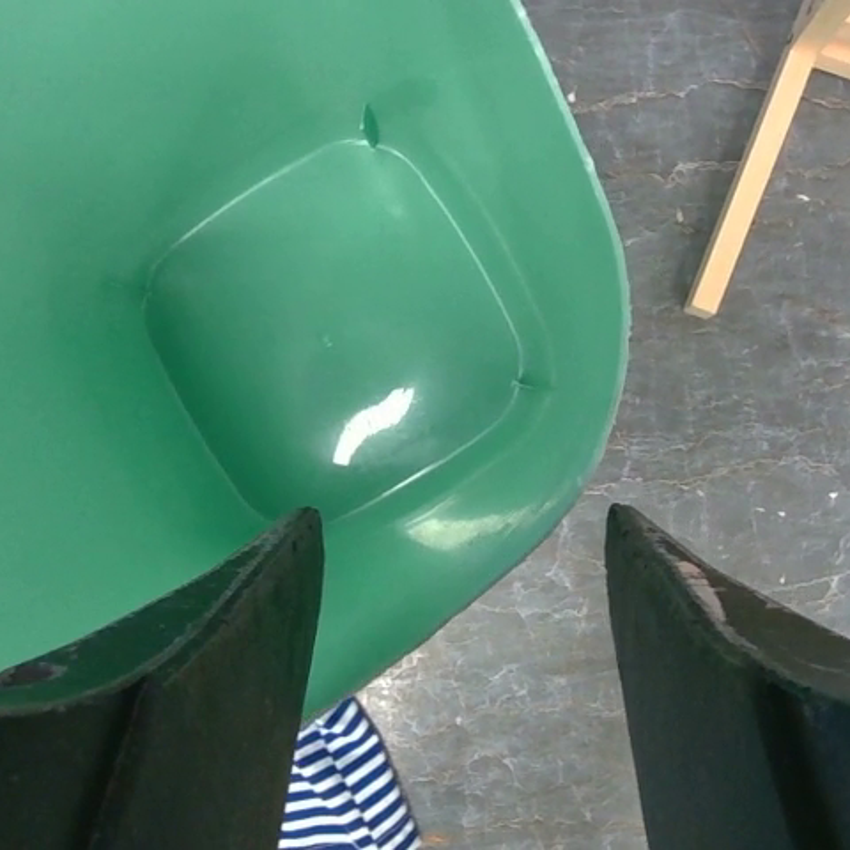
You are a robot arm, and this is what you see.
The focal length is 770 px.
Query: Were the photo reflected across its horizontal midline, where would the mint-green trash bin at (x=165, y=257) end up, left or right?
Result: left
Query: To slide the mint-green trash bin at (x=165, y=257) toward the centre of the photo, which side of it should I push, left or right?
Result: left
